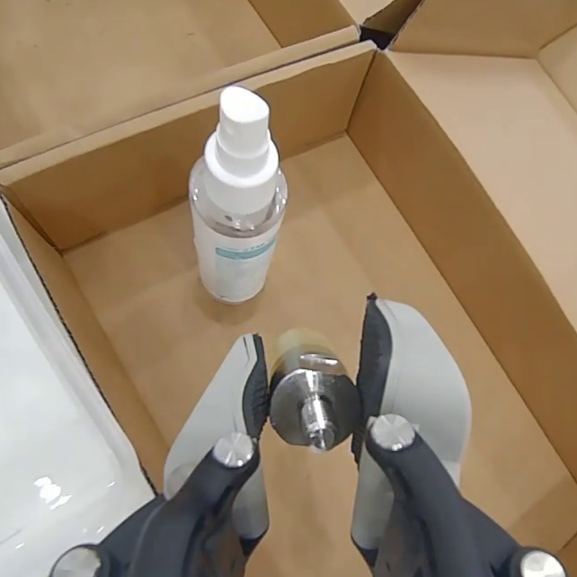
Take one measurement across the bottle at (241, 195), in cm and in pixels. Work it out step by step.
Real span ≈ 3.8 cm
Edges: (190, 195), (287, 195)
Span in pixels = 287 - 190 = 97 px
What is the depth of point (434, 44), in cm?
25.9
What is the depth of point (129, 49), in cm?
27.7
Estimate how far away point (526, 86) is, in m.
0.321
